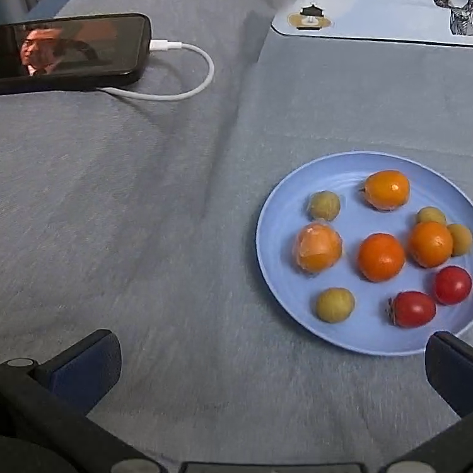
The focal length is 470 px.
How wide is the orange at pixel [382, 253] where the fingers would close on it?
Around 3.7cm
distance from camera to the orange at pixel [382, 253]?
Around 35.2cm
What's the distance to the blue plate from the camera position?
Around 33.6cm
